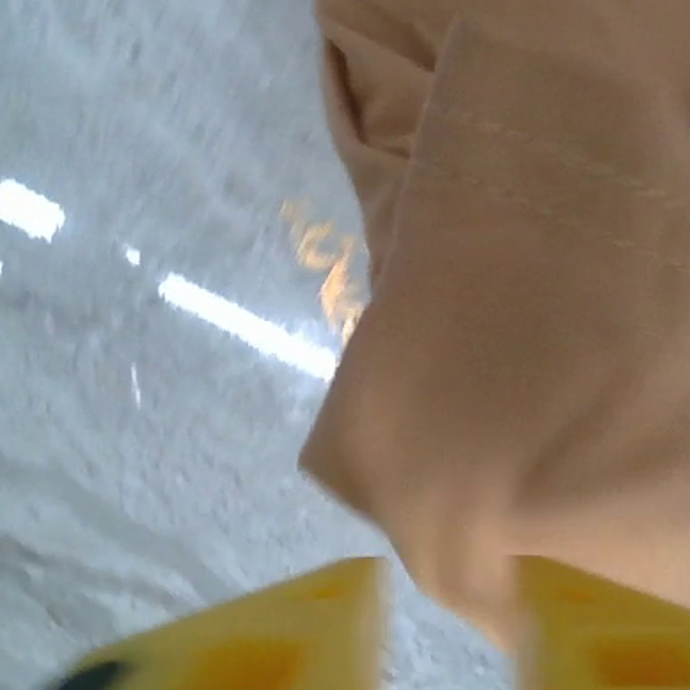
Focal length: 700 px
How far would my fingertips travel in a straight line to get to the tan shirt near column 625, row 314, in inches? 2.9 in
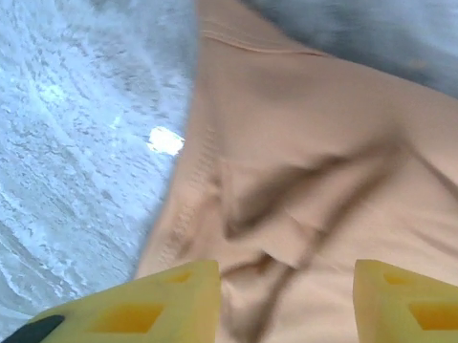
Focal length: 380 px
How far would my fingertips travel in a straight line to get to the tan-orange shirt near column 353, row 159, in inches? 2.0 in
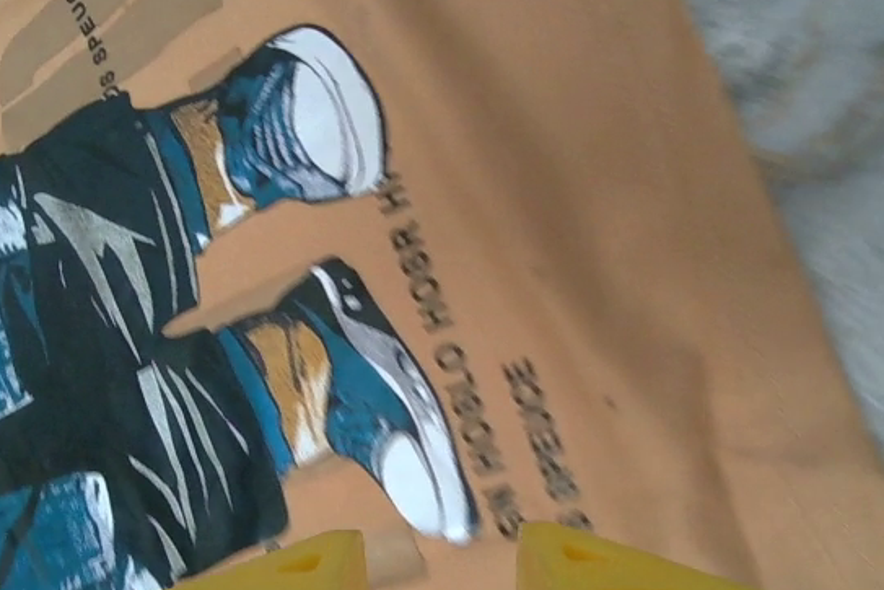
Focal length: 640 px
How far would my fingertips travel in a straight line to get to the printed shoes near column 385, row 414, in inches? 3.2 in
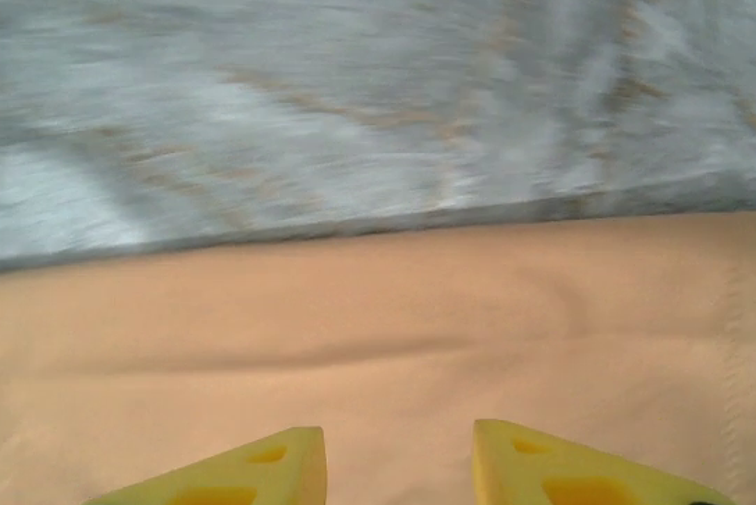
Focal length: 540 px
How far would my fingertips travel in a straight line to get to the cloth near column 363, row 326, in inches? 2.9 in
